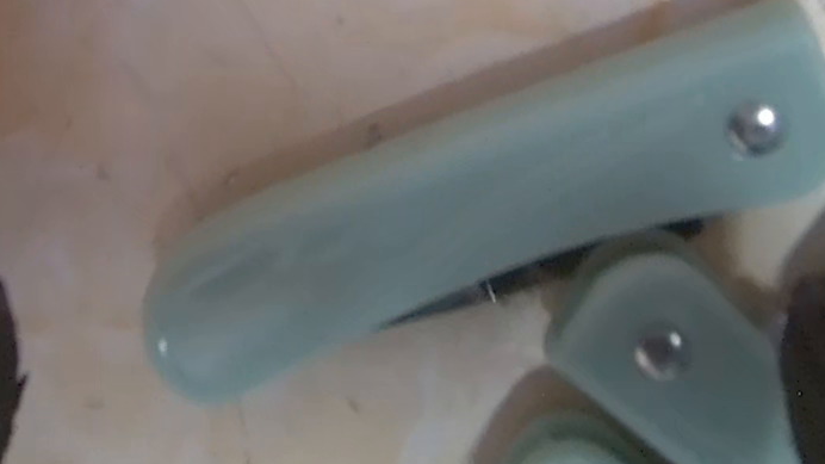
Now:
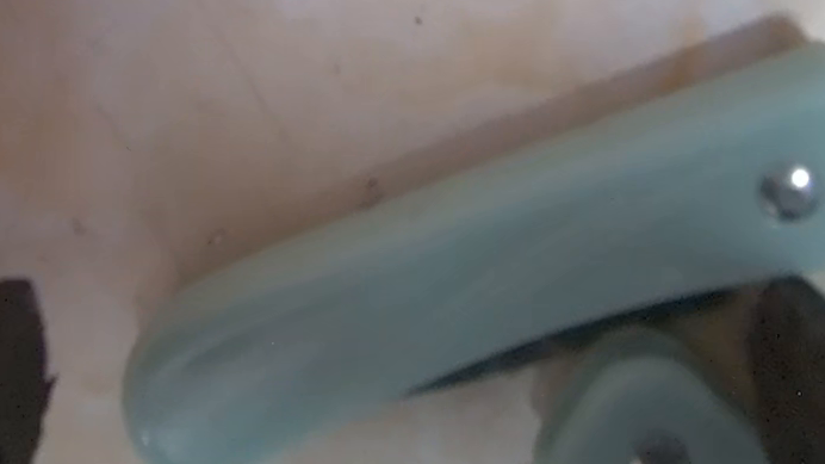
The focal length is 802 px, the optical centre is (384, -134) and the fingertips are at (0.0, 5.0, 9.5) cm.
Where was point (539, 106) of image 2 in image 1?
[526, 54]
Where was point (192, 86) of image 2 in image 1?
[207, 39]
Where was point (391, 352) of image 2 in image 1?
[387, 280]
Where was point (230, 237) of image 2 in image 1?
[243, 176]
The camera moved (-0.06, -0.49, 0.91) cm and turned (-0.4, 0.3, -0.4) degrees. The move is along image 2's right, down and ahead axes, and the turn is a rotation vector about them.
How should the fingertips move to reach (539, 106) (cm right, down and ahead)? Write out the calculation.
In image 1: (526, 54)
Lens distortion: small
Without the rotation = (526, 54) rotated by (0.4, -0.3, 0.4) degrees = (520, 49)
Parallax in y = 49 - 106 = -57 px
Pixels from centre = 49 - (-134) = 183 px
Depth = (focal length × move down - pixels from centre × move ahead) / parallax = (802 × (-0.49) - 183 × 0.91) / (-57) = (-392.98 - 166.53) / (-57) = -559.51 / (-57) = 9.8 cm
Right of the camera = (x - centre x) × depth / focal length = (539 - 384) × 9.8 / 802 = 1.9 cm
Down from the camera = (y - centre y) × depth / focal length = (106 - (-134)) × 9.8 / 802 = 2.9 cm
Offset = (right, down, depth) - fingertips = (1.9, 2.9, 9.8) - (0.0, 5.0, 9.5) = (1.9, -2.1, 0.3) cm
Would the fingertips close on that exact spot? no
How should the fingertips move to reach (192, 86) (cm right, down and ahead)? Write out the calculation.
In image 1: (207, 39)
Lens distortion: small
Without the rotation = (207, 39) rotated by (0.4, -0.3, 0.4) degrees = (202, 32)
Parallax in y = 32 - 86 = -54 px
Pixels from centre = 32 - (-134) = 166 px
Depth = (focal length × move down - pixels from centre × move ahead) / parallax = (802 × (-0.49) - 166 × 0.91) / (-54) = (-392.98 - 151.06) / (-54) = -544.04 / (-54) = 10.1 cm
Right of the camera ≈ -2.4 cm
Down from the camera ≈ 2.6 cm
Offset = (right, down, depth) - fingertips = (-2.4, 2.6, 10.1) - (0.0, 5.0, 9.5) = (-2.4, -2.4, 0.6) cm
Would the fingertips close on that exact spot? no
